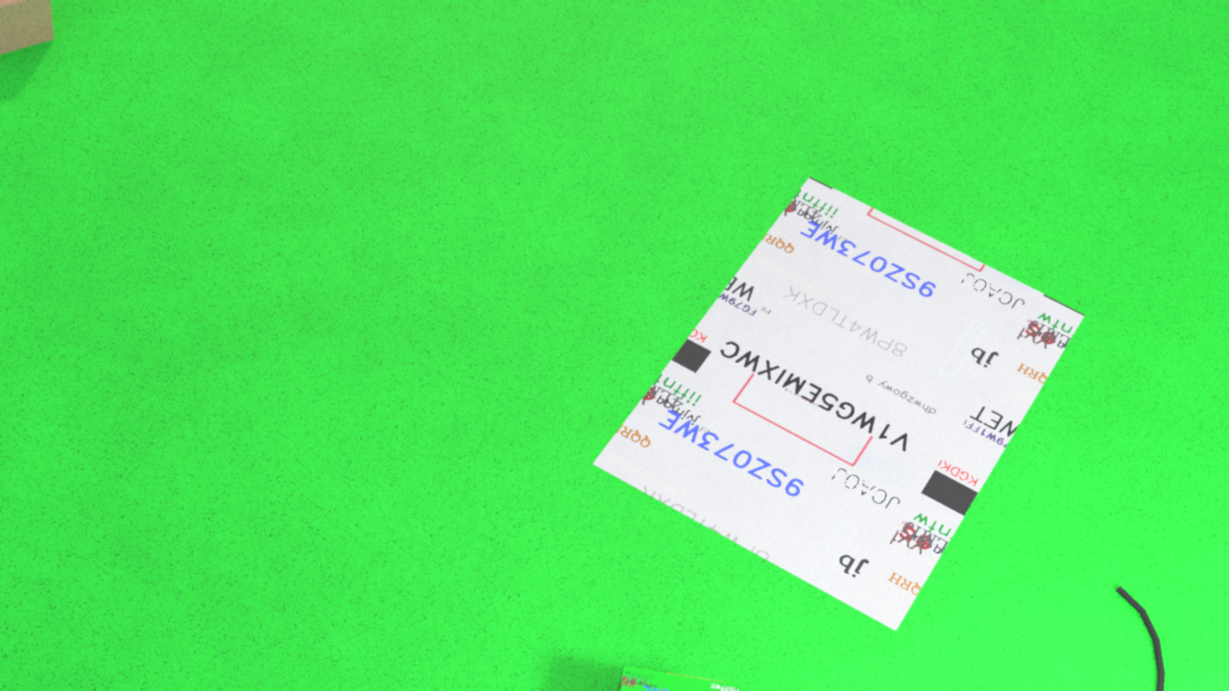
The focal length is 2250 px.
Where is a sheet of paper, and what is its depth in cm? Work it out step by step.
Location: (844, 399)
Opposite edges: (707, 311), (986, 477)
Apparent span = √((986 - 707)² + (477 - 311)²) = 325 px
True span ≈ 21.0 cm
Depth = focal length · true span / apparent span = 2250 · 21.0 / 325 = 145.4 cm
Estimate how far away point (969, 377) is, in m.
1.464
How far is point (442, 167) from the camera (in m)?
1.523
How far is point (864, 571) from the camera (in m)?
1.360
